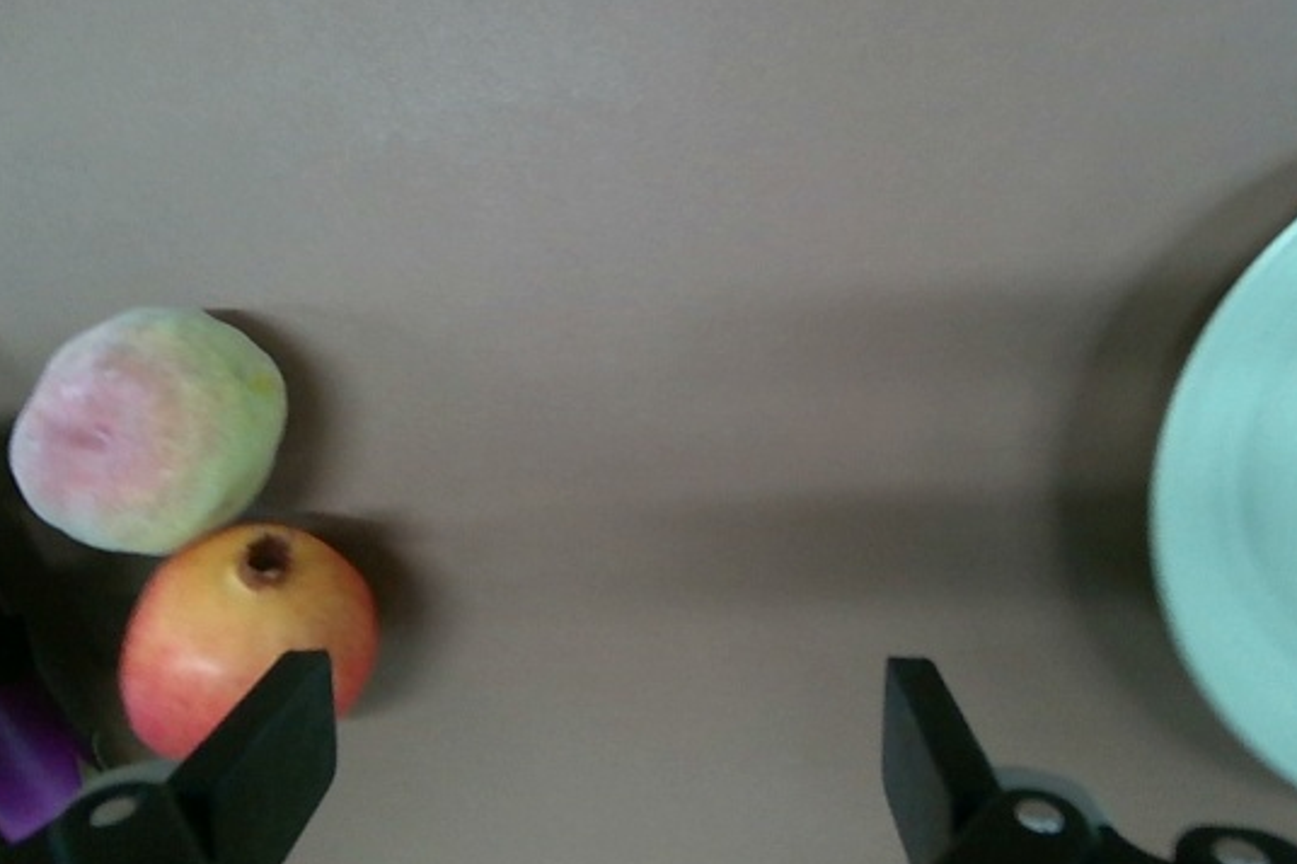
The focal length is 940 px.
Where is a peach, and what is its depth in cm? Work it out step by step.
Pixel: (148, 429)
Endpoints: (87, 544), (215, 319)
Size in pixels = √((215 − 87)² + (544 − 319)²) = 259 px
Physical size ≈ 7.9 cm
Depth = focal length × physical size / size in pixels = 940 × 7.9 / 259 = 28.7 cm
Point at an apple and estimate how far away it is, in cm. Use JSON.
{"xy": [238, 637], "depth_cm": 27.9}
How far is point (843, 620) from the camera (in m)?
0.33
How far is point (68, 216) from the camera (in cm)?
33.7
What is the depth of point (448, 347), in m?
0.33
